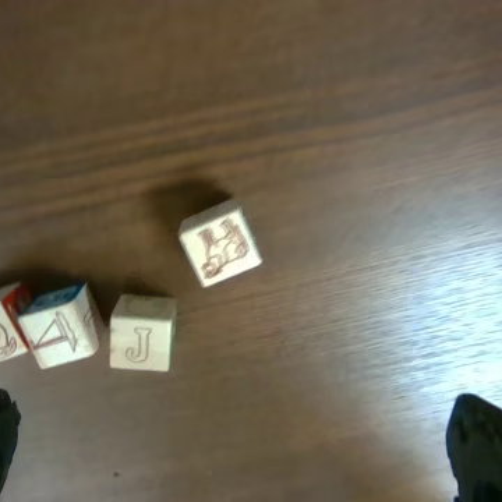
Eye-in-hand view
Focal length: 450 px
Looking down the gripper's axis, the fingertips are behind the small pale natural-wood alphabet cube located at x=142, y=320 by 5 in.
For alignment with the small pale natural-wood alphabet cube located at x=142, y=320, the direction of travel is left.
